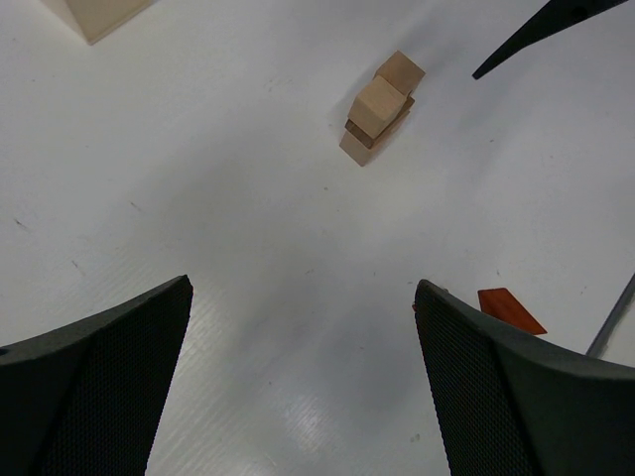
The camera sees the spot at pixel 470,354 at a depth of 94mm.
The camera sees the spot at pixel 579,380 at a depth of 56mm.
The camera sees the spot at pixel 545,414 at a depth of 63mm.
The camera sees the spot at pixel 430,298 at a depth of 129mm.
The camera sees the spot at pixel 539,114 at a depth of 413mm.
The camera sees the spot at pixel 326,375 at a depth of 314mm.
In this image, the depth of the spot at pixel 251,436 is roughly 294mm.
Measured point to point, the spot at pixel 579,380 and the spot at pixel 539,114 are 438mm apart.
